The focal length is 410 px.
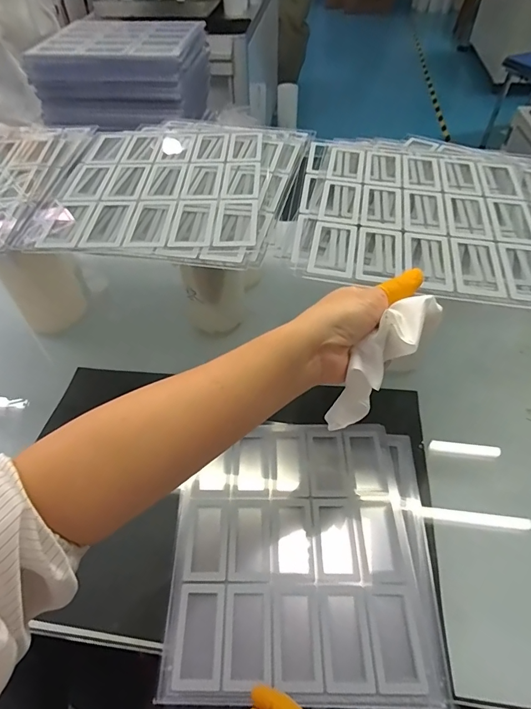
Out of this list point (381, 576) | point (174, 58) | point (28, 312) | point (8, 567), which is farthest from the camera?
point (174, 58)

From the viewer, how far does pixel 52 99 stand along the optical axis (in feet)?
2.514

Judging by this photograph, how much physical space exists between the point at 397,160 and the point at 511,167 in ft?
0.441

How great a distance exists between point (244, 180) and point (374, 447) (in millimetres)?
337

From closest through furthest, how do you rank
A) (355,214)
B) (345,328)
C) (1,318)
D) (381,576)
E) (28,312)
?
1. (345,328)
2. (381,576)
3. (355,214)
4. (28,312)
5. (1,318)

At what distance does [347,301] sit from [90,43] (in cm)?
78.6

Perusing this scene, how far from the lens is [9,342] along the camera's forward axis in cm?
96.8

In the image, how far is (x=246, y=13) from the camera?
226.0cm

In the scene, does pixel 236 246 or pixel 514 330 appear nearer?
pixel 236 246

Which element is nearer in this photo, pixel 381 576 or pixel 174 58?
pixel 381 576

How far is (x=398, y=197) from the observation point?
0.462 metres

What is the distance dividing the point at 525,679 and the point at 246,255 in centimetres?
71.0

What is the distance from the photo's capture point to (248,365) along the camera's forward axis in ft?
0.973

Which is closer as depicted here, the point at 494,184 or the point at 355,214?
the point at 355,214

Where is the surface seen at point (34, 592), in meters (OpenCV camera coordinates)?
(-0.150, 0.154, 0.255)

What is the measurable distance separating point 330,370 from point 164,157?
1.175 feet

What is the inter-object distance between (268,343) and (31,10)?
103.2 centimetres

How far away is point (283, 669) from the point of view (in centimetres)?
33.8

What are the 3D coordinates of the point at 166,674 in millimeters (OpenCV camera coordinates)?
(-85, 272, 335)

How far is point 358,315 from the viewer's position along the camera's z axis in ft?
1.043

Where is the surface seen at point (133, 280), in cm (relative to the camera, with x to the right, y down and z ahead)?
(-22.8, -12.7, 71.5)

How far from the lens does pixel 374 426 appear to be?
501 mm

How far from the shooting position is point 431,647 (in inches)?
14.02
